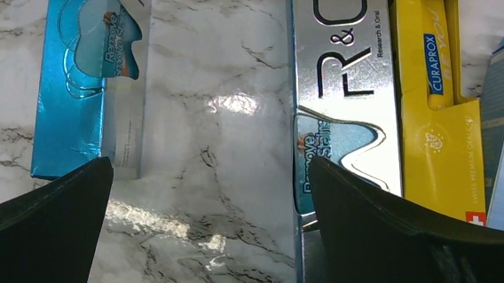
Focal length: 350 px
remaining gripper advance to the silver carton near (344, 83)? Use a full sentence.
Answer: Depth-wise, along the approach, the silver carton near (344, 83) lies in front of the fingers by 4.0 cm.
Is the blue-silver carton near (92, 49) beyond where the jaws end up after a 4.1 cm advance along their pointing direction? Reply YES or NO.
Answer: YES
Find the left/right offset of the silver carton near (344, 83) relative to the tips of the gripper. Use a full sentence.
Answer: The off-center distance of the silver carton near (344, 83) from the gripper centerline is 6.5 cm right.
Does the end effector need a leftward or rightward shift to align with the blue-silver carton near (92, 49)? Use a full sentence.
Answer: To bring the tool in line with the blue-silver carton near (92, 49), nudge it left.
